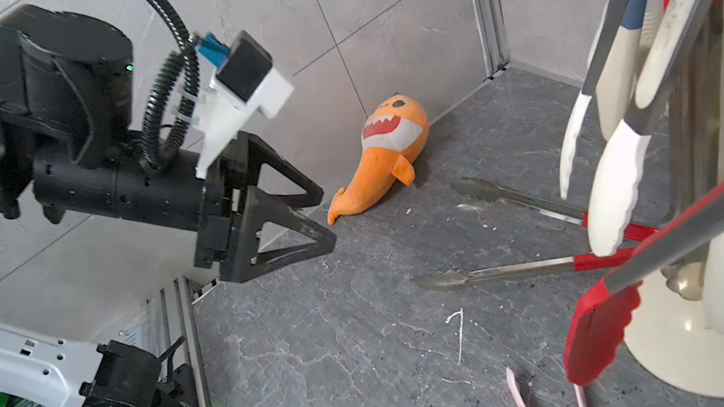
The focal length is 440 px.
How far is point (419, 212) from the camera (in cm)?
65.5
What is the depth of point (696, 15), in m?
0.177
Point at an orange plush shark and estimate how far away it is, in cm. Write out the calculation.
Position in the image: (396, 129)
Edges: (361, 158), (414, 180)
Apparent span = sqrt((414 - 361)**2 + (180 - 158)**2) = 57 px
Real span ~ 8.8 cm
Depth = focal length * real span / apparent span = 440 * 8.8 / 57 = 67.9 cm
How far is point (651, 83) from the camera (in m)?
0.202
